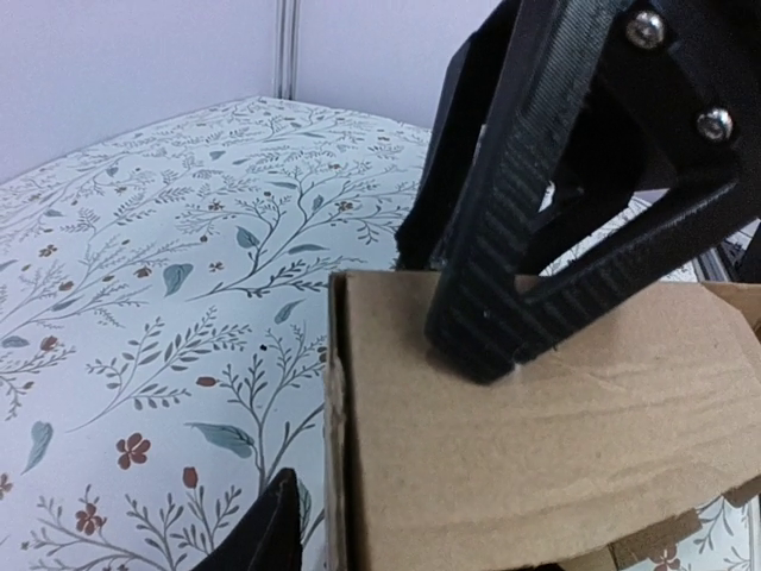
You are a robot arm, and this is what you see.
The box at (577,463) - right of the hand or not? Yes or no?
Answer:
Yes.
